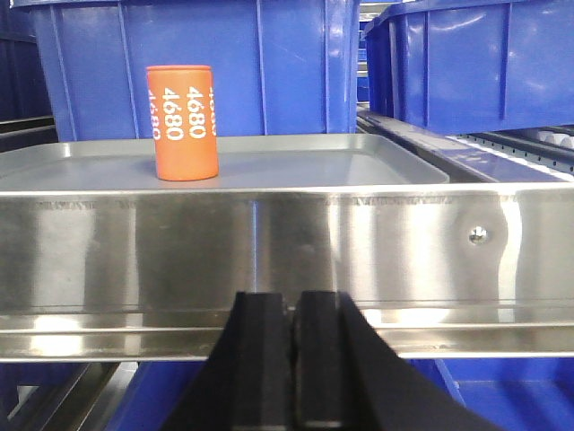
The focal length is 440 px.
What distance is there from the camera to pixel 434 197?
213 millimetres

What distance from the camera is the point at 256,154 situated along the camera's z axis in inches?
17.63

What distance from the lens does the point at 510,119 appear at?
61.2 cm

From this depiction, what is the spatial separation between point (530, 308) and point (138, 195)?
0.670 ft

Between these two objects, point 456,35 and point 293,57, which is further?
point 456,35

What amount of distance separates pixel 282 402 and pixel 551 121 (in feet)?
2.191

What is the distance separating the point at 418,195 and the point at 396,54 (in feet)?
1.464

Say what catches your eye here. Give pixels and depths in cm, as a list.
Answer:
- shallow silver tray (359,157): 42.4 cm
- blue bin (225,54): 45.9 cm

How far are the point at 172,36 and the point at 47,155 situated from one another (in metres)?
0.175

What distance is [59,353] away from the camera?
236 mm

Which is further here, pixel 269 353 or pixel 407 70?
pixel 407 70

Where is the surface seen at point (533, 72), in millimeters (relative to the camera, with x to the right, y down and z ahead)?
(326, -171, 594)

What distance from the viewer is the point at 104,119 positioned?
476 mm

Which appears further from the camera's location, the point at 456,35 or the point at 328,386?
the point at 456,35

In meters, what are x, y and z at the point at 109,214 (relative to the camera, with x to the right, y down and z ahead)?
(-0.087, 0.006, 0.219)

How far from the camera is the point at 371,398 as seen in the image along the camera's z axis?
7.0 cm

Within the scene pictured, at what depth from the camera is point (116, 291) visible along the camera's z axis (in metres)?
0.228

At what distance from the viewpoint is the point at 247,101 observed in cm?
47.4
